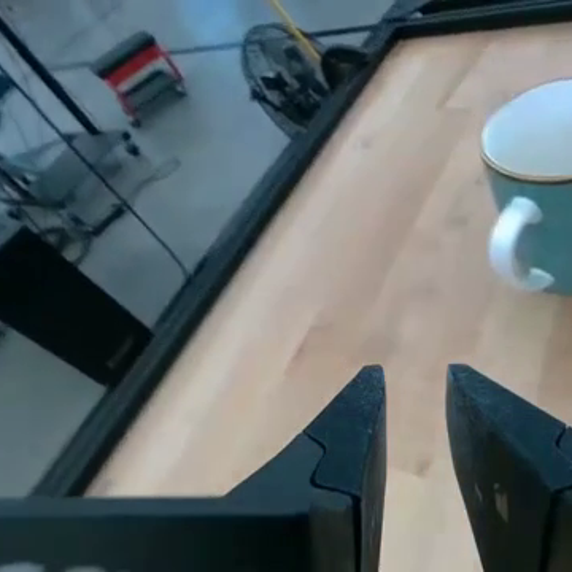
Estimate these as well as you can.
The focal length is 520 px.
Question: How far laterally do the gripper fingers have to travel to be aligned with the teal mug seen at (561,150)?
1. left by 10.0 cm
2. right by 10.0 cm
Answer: 2. right by 10.0 cm

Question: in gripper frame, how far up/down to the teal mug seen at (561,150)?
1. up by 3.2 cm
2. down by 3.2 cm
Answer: 1. up by 3.2 cm

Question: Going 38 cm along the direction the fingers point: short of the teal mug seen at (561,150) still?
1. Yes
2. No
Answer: 2. No

